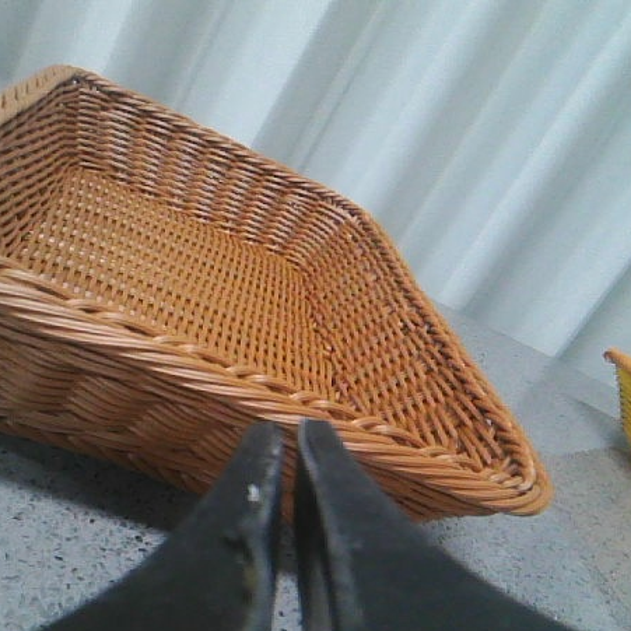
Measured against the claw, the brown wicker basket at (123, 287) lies left.
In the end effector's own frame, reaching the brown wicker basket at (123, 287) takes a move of 2.9 inches to the left, 1.3 inches down and 8.4 inches forward.
